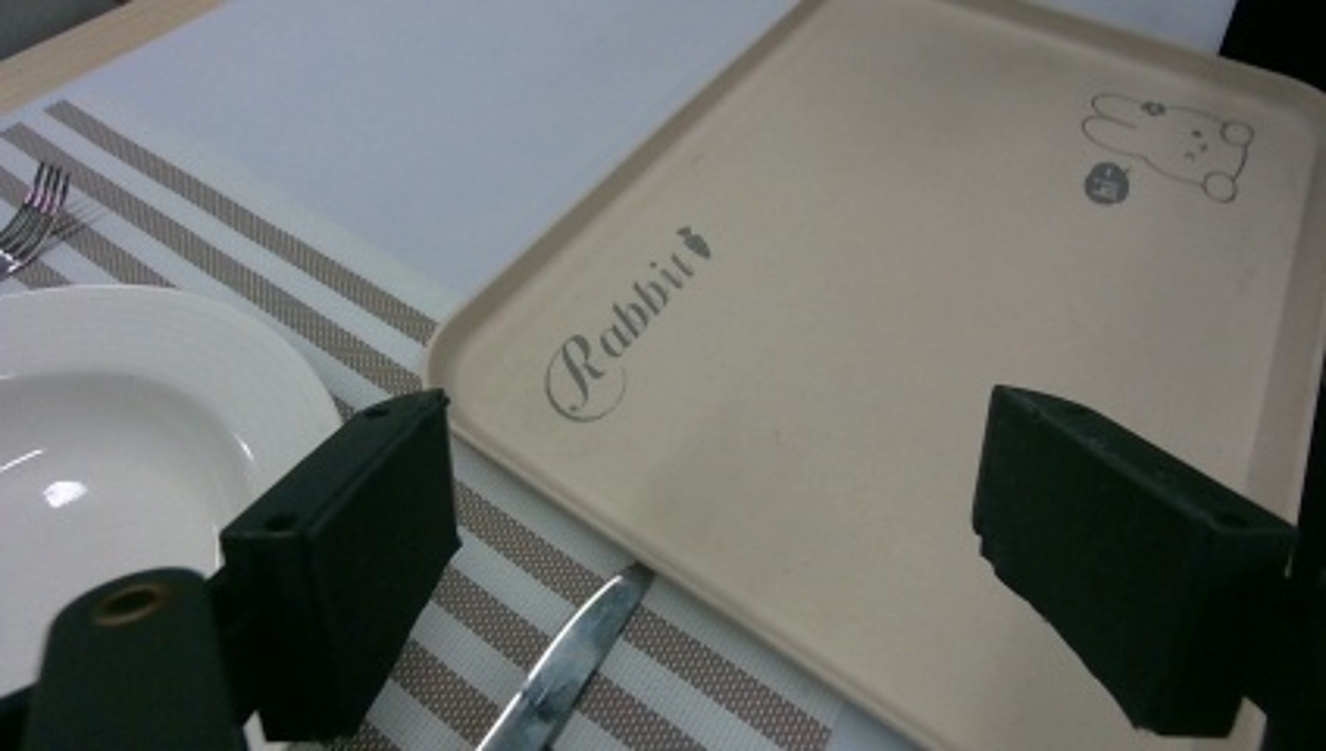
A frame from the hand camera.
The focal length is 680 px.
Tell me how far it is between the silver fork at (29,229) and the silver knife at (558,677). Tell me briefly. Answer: 303 millimetres
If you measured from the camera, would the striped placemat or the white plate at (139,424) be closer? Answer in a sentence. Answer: That would be the white plate.
